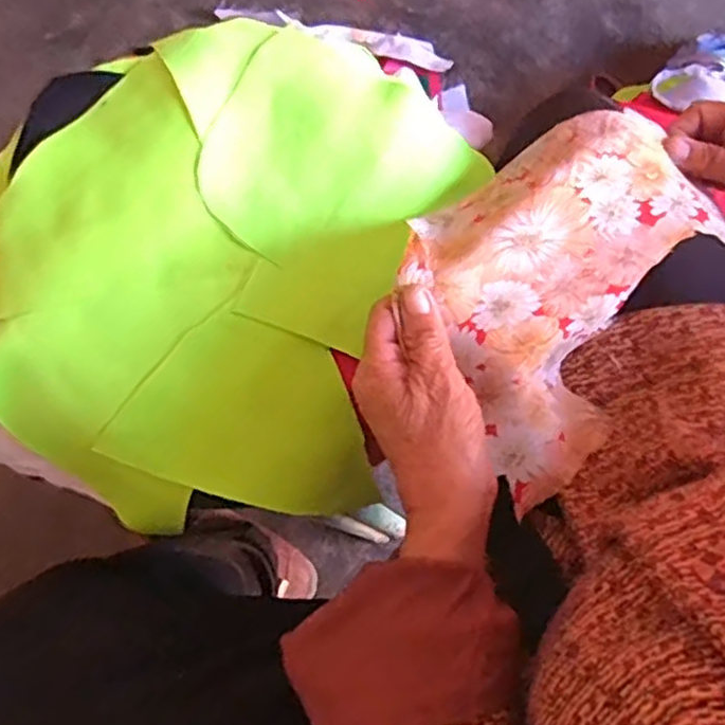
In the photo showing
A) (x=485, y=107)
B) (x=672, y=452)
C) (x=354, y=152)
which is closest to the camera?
(x=672, y=452)

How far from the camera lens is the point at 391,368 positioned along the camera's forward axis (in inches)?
13.99

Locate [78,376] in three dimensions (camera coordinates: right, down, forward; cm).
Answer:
(-16.1, 0.8, 43.4)

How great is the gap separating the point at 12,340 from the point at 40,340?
0.02 metres

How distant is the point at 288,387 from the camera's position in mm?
423

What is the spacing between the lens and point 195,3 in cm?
99.3

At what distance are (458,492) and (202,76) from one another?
1.034 feet

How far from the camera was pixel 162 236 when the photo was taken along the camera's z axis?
1.483 feet

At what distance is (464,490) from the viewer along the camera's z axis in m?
0.33

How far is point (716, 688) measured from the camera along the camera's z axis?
0.672 feet

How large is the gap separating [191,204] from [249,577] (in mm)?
385

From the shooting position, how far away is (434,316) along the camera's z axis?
0.36m

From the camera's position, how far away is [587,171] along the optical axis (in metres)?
0.41

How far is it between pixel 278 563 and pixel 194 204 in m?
0.43

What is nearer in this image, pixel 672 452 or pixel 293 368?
pixel 672 452

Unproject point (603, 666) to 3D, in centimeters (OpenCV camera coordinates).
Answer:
(8.1, 10.1, 23.8)

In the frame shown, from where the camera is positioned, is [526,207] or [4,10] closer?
[526,207]

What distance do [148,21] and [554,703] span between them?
985mm

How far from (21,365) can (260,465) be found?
0.498 feet

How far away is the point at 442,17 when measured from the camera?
0.94 m

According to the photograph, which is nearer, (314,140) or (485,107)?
(314,140)

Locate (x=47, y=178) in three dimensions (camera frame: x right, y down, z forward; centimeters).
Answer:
(-19.7, -11.6, 47.6)

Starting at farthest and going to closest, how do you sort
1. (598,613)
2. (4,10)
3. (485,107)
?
(4,10), (485,107), (598,613)
